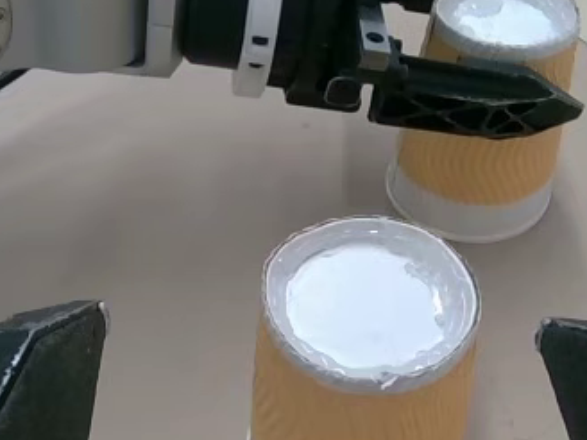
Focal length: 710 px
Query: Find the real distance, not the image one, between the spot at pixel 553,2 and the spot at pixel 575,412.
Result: 22.2 cm
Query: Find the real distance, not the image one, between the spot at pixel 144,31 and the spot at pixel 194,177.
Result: 9.8 cm
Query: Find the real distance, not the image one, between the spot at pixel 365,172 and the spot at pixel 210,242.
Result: 8.4 cm
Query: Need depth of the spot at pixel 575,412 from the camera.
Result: 9.3 cm
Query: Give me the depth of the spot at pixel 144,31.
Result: 25.5 cm
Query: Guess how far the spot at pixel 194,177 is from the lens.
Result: 34.1 cm
